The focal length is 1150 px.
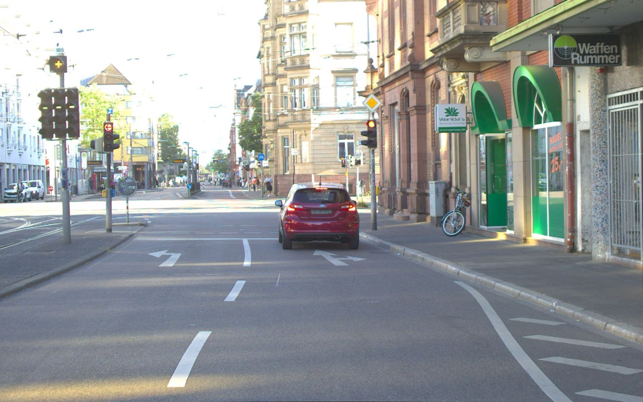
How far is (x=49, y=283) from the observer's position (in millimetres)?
16783

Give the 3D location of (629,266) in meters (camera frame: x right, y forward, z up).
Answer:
(4.85, 17.95, -1.08)

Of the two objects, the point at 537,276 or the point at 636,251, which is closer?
the point at 537,276

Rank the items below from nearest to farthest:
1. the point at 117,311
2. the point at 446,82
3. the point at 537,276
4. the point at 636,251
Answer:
1. the point at 117,311
2. the point at 537,276
3. the point at 636,251
4. the point at 446,82

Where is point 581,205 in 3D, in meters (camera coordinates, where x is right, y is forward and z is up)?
(4.76, 20.81, -0.16)

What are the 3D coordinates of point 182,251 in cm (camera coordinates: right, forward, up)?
(-295, 2461, -116)

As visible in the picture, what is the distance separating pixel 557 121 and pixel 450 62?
31.6ft

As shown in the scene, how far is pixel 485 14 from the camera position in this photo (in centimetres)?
2483

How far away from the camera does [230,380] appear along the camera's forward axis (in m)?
8.80

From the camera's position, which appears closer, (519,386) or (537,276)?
(519,386)

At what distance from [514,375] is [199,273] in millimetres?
10524

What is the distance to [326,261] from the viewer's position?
21.8 meters

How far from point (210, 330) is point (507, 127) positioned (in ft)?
55.0

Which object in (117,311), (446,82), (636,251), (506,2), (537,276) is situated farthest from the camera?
(446,82)

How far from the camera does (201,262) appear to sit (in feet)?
70.1

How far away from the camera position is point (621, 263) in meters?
18.4

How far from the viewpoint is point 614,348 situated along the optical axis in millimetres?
10437

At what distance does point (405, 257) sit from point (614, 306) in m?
10.2

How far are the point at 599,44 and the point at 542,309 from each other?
5.28m

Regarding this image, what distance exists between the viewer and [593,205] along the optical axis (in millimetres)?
20616

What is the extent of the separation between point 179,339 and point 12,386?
8.85ft

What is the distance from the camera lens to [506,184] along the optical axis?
92.0 ft

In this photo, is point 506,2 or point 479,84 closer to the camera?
point 506,2
